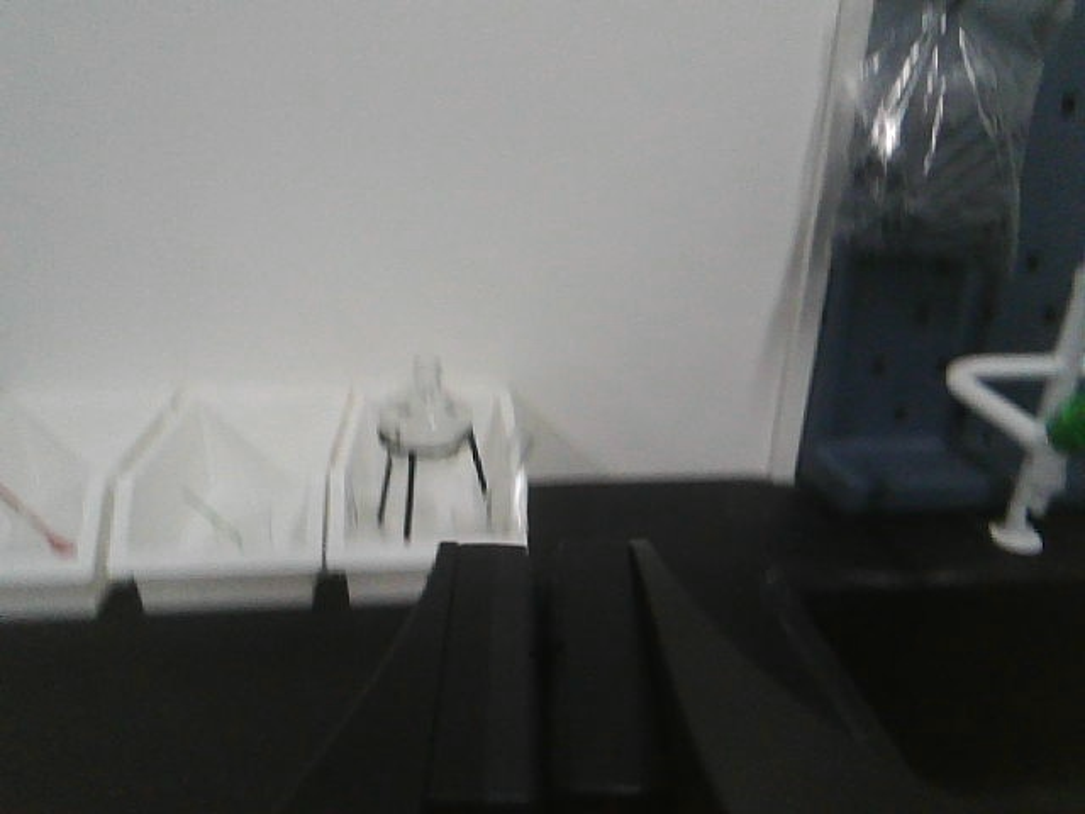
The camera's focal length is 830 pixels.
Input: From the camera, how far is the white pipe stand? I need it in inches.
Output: 29.5 in
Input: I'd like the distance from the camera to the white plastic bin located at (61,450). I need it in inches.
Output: 30.5 in
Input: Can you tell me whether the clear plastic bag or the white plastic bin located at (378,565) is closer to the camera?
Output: the white plastic bin
